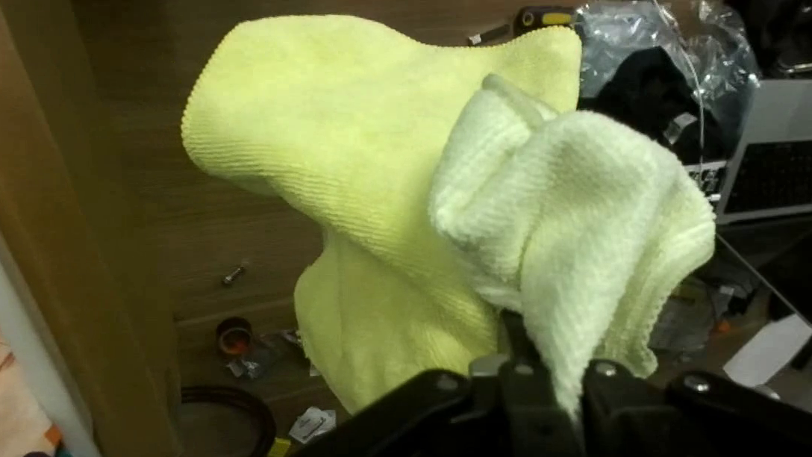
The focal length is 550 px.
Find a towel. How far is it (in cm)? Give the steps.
Position in the image: (569, 207)
Edges: (478, 291), (668, 152)
Size in the image = √((668 − 478)² + (291 − 152)²) = 235 px
Actual size ≈ 5.5 cm
Distance = focal length × actual size / size in the image = 550 × 5.5 / 235 = 12.9 cm
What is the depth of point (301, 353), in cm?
82.2
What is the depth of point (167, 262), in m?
0.68
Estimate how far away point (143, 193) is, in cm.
63.3
